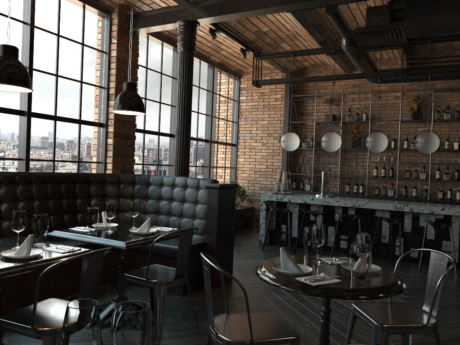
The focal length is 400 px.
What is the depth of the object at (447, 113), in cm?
755.2
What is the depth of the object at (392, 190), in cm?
798.5
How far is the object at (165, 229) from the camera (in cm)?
362.5
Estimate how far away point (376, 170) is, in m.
8.102
